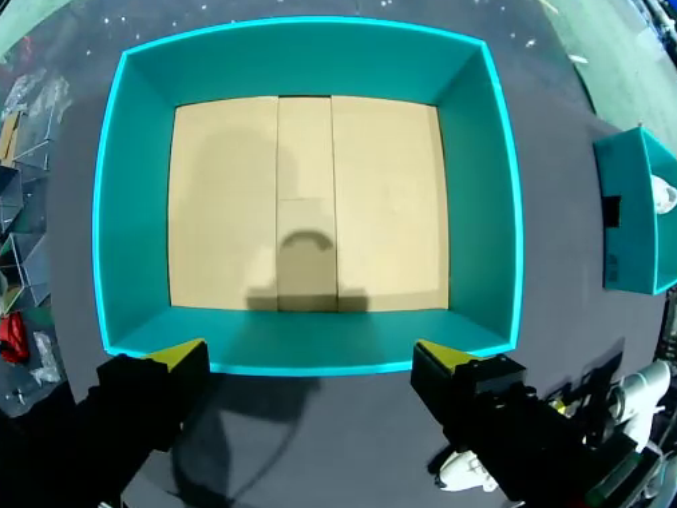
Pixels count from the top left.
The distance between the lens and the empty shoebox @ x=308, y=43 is 21.5 cm.
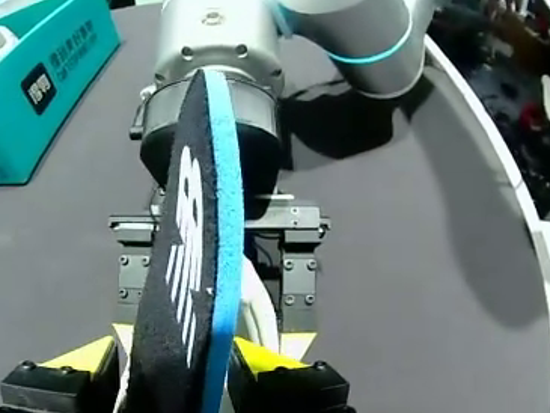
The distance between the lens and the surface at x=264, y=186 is 18.0 cm.
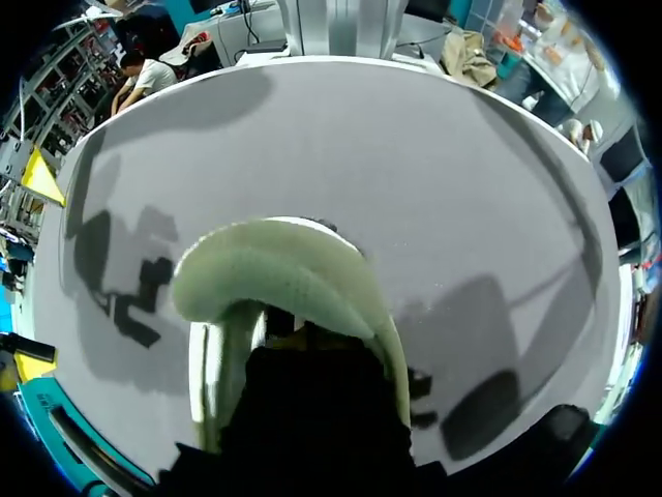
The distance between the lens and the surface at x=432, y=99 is 20.7 cm.
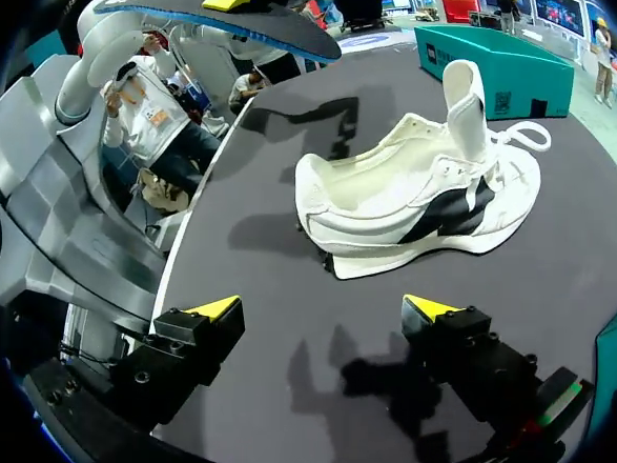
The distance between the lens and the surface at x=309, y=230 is 19.3 cm.
